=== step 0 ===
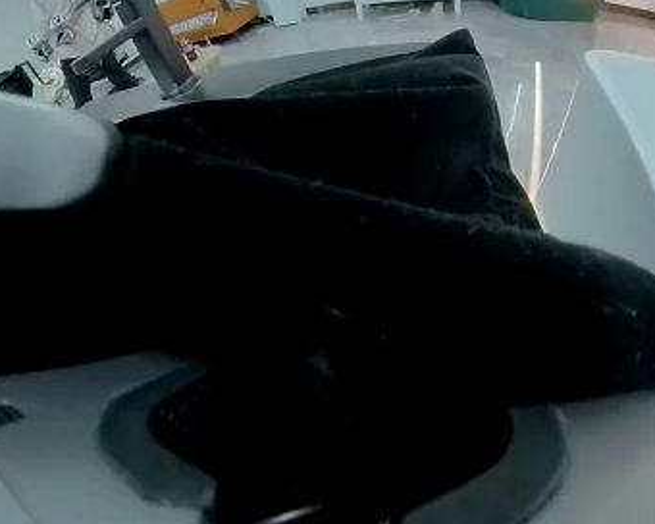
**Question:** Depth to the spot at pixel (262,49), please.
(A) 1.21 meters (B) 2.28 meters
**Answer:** (B) 2.28 meters

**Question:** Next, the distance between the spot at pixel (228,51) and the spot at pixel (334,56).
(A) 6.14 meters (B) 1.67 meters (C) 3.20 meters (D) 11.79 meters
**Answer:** (C) 3.20 meters

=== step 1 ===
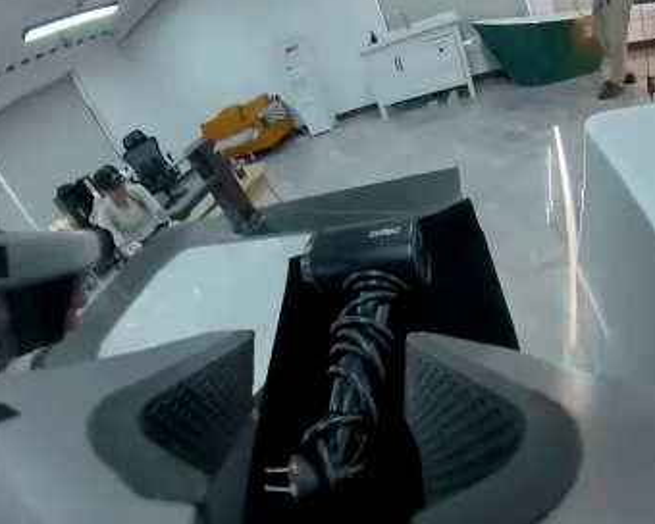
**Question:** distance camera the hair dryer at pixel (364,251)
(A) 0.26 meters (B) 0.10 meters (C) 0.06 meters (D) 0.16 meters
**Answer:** (A) 0.26 meters

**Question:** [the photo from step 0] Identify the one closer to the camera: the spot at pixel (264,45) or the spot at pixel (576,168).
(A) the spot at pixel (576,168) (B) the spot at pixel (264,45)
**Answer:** (A) the spot at pixel (576,168)

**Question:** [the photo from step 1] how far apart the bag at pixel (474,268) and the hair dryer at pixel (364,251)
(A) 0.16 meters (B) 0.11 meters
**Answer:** (B) 0.11 meters

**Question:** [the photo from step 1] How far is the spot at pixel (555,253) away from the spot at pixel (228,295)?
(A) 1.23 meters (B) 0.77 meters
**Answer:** (A) 1.23 meters

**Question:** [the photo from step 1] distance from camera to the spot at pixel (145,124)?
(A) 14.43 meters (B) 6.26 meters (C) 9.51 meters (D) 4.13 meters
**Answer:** (D) 4.13 meters

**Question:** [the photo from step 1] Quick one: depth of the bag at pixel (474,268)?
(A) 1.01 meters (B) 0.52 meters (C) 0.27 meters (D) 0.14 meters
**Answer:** (C) 0.27 meters

